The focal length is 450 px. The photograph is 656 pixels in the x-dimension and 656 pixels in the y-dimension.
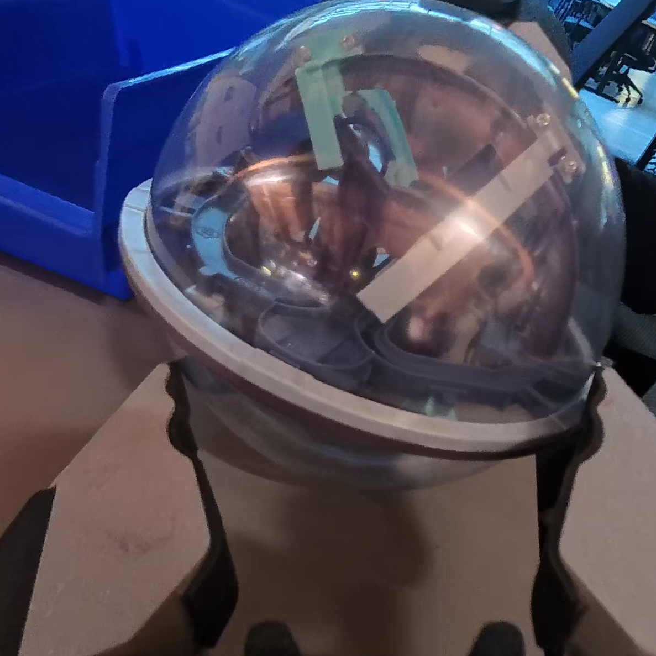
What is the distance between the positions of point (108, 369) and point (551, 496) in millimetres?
334

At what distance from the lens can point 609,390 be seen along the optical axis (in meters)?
0.099

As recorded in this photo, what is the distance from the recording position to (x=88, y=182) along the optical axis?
1.049 feet

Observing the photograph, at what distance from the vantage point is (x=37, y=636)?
0.060m

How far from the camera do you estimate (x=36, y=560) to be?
7.1 centimetres

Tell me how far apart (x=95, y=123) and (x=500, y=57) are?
347mm

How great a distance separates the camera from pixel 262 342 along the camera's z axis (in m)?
0.098

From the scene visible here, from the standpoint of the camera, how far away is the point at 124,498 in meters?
0.082

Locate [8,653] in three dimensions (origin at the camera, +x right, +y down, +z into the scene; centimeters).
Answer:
(-4.1, 4.3, 5.8)

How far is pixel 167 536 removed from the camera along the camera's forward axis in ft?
0.240

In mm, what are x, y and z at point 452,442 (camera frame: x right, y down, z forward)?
(27, 25, 90)

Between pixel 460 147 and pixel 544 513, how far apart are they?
336mm

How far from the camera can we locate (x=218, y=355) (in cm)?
9.5

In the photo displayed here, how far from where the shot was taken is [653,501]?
2.67 inches

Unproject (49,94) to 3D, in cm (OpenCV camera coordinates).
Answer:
(-20.1, -16.5, 39.8)
